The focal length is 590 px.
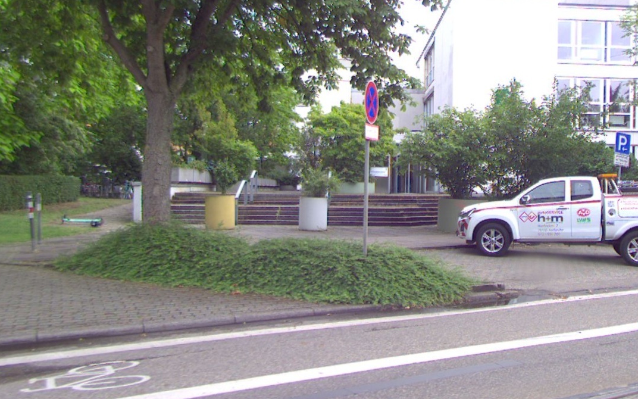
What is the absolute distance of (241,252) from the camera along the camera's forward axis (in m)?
8.95

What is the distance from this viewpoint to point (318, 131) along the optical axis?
25.3 m

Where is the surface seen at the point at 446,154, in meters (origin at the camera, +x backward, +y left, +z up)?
(-17.91, -3.97, 1.35)

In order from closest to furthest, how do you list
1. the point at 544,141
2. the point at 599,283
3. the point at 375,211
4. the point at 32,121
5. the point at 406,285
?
the point at 406,285 → the point at 599,283 → the point at 544,141 → the point at 375,211 → the point at 32,121

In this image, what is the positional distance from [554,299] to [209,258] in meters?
5.07

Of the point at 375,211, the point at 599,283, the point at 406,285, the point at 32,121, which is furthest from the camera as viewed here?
the point at 32,121

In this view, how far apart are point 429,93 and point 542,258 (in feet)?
95.9

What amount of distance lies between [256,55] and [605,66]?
1045 inches

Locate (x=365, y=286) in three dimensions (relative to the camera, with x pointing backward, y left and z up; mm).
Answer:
(-7989, -645, -1145)

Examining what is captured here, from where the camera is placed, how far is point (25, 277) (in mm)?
8905

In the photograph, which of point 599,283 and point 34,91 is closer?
point 599,283

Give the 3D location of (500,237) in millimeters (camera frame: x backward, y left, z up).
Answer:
(-12802, -4071, -816)

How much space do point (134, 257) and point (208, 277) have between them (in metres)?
1.39

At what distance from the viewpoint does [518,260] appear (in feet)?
38.5

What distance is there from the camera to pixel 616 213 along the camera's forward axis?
11.9 metres

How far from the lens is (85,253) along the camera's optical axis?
9.96 metres

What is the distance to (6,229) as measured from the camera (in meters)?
15.2

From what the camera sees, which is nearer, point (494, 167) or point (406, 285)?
point (406, 285)

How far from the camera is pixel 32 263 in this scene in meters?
9.97

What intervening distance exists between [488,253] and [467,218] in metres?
0.93

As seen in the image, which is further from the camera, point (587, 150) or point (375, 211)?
point (375, 211)

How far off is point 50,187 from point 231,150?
25.6 ft

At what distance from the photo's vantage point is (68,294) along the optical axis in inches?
313
